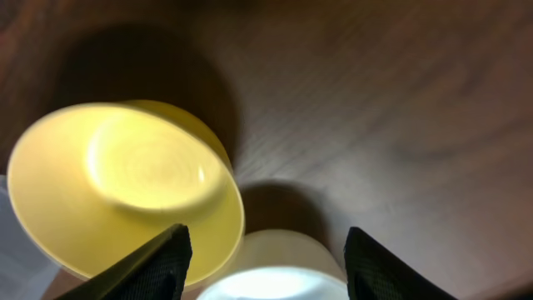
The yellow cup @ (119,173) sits thirteen centimetres from the gripper's fingertips.
